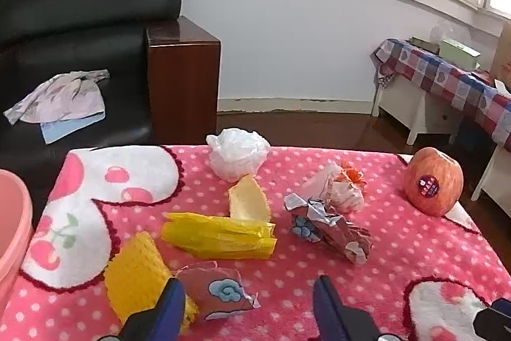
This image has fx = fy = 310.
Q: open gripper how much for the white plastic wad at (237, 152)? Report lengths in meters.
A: 0.069m
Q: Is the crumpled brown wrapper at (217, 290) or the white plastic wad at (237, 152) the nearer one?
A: the crumpled brown wrapper
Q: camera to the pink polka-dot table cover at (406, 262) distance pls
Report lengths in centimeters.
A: 28.7cm
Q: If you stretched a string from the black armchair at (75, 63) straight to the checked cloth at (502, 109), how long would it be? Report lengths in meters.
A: 1.737m
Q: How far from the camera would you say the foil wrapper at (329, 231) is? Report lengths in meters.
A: 0.266m
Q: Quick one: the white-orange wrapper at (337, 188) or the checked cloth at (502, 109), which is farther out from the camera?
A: the checked cloth
